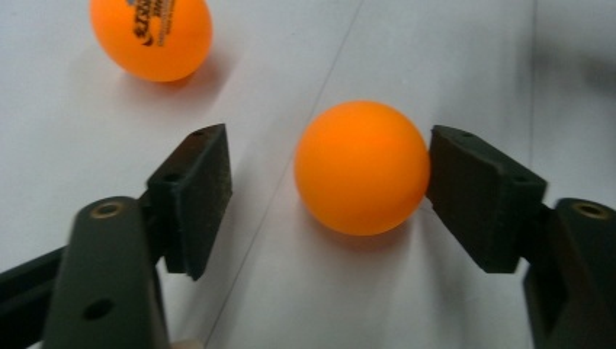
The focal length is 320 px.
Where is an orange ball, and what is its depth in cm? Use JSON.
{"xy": [362, 159], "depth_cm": 7.9}
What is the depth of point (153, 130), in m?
0.119
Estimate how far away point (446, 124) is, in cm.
13.6
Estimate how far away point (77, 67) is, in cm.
12.8
